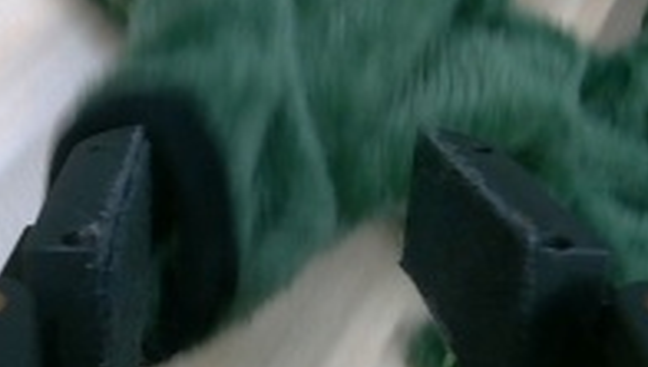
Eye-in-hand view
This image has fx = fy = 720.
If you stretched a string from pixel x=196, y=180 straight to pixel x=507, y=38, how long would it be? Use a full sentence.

Pixel x=196, y=180 and pixel x=507, y=38 are 9.1 centimetres apart.

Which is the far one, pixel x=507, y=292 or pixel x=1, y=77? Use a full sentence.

Between pixel x=507, y=292 and pixel x=1, y=77, the one lying at greater depth is pixel x=1, y=77.

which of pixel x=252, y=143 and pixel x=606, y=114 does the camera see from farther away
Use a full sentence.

Depth comparison of pixel x=252, y=143 and pixel x=606, y=114: the farther is pixel x=606, y=114.

